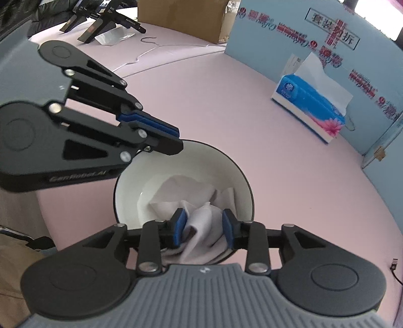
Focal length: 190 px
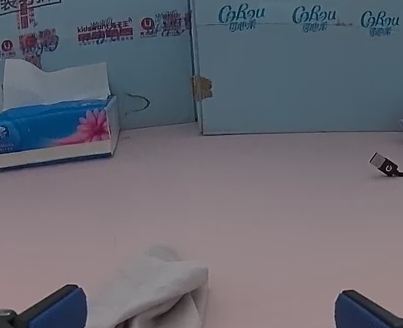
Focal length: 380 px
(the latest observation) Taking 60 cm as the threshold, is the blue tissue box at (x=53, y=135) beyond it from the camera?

no

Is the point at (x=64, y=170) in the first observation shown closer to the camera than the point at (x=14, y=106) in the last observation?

yes

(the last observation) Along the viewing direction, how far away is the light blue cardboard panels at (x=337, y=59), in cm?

45.8 cm

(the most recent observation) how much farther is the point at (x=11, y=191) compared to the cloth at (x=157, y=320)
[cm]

20.5 cm

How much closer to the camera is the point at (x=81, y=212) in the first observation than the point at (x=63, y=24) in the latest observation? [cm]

32.0 cm

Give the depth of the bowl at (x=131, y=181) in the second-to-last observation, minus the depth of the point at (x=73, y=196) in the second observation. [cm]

-22.3 cm

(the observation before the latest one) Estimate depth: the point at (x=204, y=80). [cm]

35.1 cm

